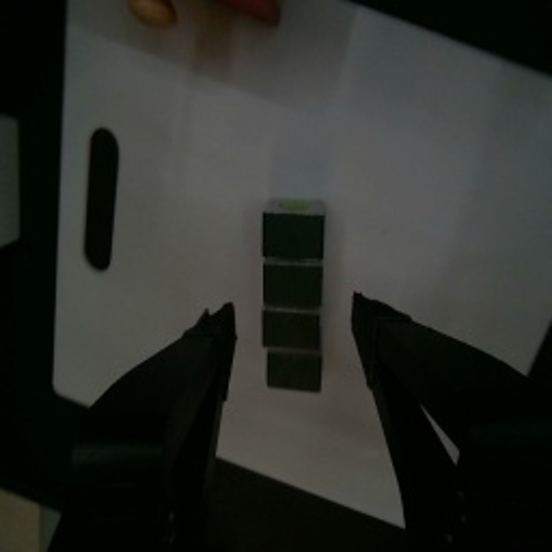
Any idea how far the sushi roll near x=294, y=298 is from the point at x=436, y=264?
0.092 meters

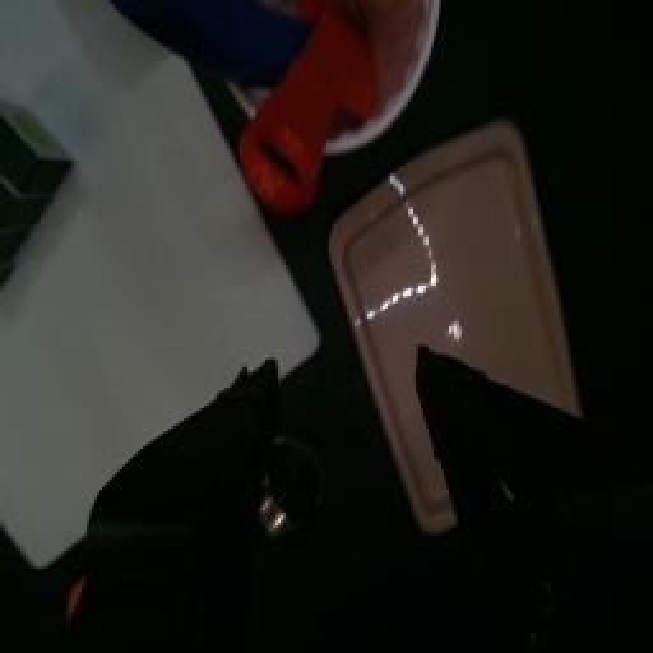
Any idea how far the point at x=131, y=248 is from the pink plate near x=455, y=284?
0.221 meters

